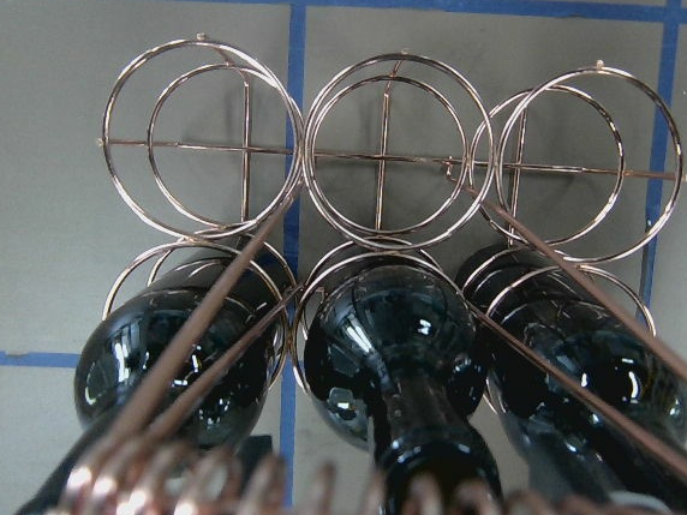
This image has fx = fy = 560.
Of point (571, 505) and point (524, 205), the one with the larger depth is point (524, 205).
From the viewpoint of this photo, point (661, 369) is eight inches away.
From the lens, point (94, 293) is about fifteen inches away.
